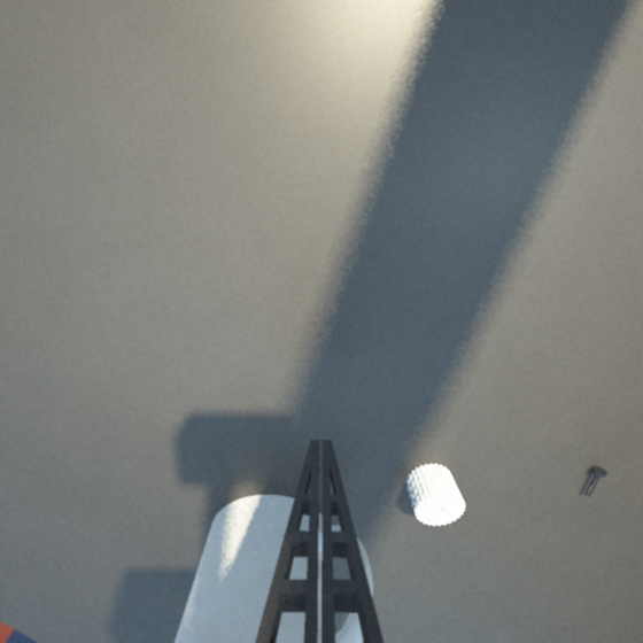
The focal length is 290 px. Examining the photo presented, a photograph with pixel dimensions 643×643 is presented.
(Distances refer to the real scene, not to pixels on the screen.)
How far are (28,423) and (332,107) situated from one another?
23.6 cm

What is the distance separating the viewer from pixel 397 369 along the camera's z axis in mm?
158

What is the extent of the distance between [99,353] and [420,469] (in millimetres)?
203

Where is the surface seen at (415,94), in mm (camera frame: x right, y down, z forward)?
(35, -86, 108)

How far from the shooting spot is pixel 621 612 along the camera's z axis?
0.903 feet

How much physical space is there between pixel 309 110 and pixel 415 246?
0.070 m

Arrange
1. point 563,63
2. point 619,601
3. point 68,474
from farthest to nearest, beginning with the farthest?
1. point 619,601
2. point 68,474
3. point 563,63

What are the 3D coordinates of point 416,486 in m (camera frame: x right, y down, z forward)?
(0.061, 0.106, 0.183)

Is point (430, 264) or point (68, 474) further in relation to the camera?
point (68, 474)

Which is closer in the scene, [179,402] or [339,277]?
[339,277]

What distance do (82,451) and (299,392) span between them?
0.145 m

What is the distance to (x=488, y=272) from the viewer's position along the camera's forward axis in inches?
5.37

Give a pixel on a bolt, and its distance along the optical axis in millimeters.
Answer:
(595, 479), 191 millimeters

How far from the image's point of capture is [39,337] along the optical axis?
147 mm

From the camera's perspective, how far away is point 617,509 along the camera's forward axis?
211mm

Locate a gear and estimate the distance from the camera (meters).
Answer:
[434,495], 0.171 meters

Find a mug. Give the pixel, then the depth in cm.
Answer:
(248, 576), 15.6 cm

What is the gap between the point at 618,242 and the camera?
132 mm

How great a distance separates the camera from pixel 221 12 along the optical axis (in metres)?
0.098

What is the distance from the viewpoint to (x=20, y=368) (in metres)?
0.154
